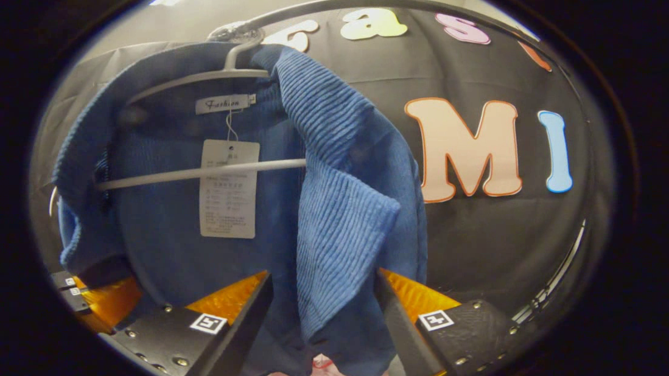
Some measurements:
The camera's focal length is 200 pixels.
Work out how far the paper swing tag at (228, 190) is from the camera's viewpoint. Answer in mm. Number only. 135
I'm trying to tell which is farther from the camera, the spot at (164, 202) or the spot at (224, 269). spot at (224, 269)
Compute the depth of the spot at (181, 190) in camera coordinates. Answer in mm. Number only. 116
